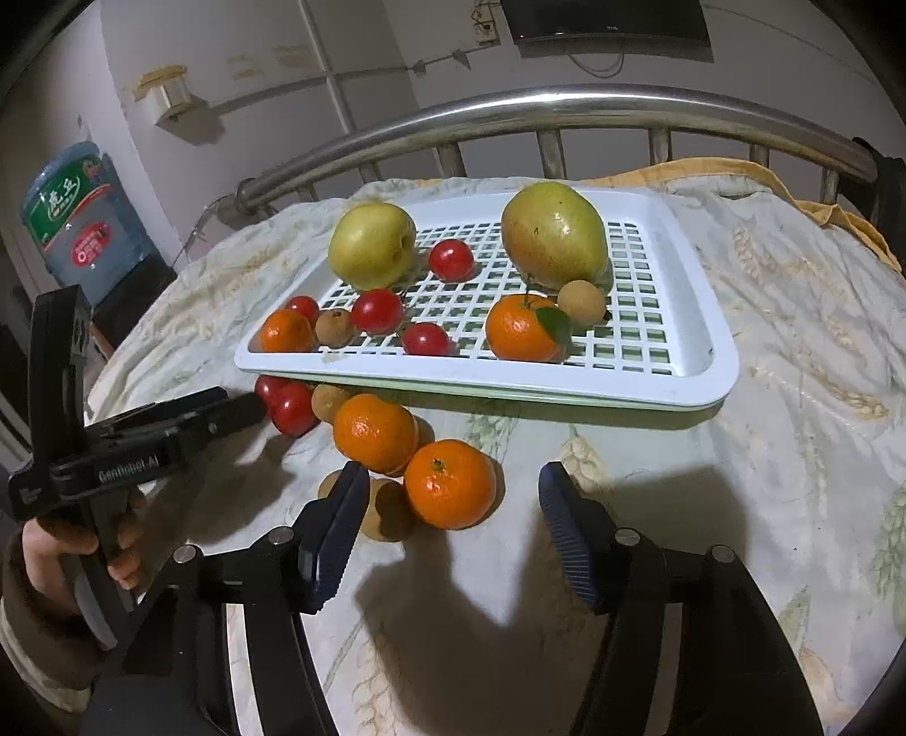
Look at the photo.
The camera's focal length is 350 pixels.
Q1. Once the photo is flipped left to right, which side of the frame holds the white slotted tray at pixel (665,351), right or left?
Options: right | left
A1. left

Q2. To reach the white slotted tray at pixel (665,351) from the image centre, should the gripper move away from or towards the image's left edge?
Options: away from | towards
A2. away from

